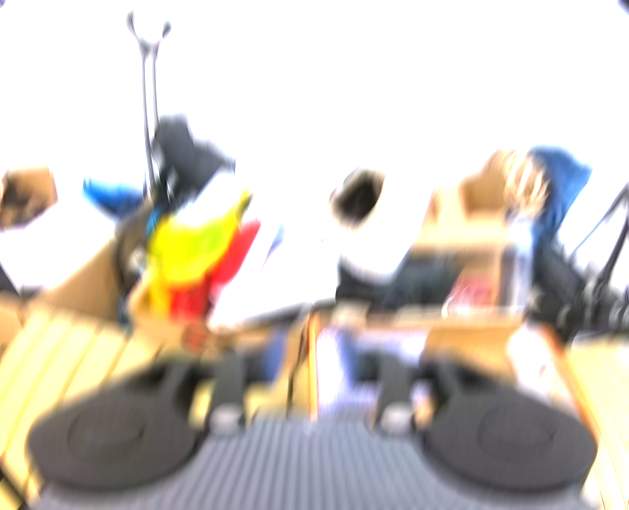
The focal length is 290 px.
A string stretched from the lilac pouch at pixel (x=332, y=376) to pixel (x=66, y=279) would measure 52.4 cm.
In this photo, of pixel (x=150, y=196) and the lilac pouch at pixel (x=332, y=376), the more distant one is pixel (x=150, y=196).
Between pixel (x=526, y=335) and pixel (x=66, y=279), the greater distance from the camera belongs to pixel (x=66, y=279).
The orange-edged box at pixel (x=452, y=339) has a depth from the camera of 34.9 cm.
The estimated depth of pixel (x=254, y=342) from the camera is 31.4 cm.
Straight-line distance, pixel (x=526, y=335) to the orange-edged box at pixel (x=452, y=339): 13.1 cm.
